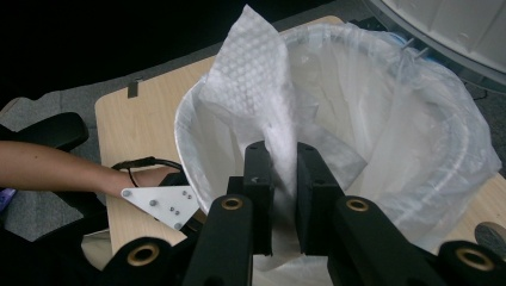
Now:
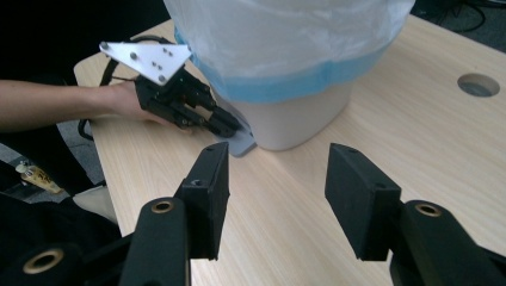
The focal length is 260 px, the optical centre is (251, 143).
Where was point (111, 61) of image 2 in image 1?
[131, 162]
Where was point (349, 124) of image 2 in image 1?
hidden
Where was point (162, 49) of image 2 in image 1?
[182, 192]
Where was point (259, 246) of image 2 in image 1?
out of view
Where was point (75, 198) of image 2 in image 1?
[83, 244]
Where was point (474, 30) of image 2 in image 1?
out of view
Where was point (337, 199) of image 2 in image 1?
on the gripper
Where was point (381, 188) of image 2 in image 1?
on the gripper
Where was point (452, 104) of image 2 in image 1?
hidden
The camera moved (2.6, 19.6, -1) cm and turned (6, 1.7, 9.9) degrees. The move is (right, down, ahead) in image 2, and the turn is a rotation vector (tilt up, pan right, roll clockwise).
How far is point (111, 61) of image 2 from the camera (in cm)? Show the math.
Match in image 1: (131, 162)
Lens distortion: small
With the camera's turn undone = (131, 162) rotated by (-6, -1.7, -9.9) degrees = (127, 212)
Shift in y = 212 − 61 = 151 px
Pixels from centre = 212 − 143 = 69 px
Depth = (focal length × move down − pixels from centre × move ahead) ÷ shift = (260 × 19.6 − 69 × (-1)) ÷ 151 = (5096 − (-69)) ÷ 151 = 5165 ÷ 151 = 34.2 cm
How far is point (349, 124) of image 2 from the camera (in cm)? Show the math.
Match in image 1: hidden, so can't triangulate
Estimated depth ≈ 36.1 cm
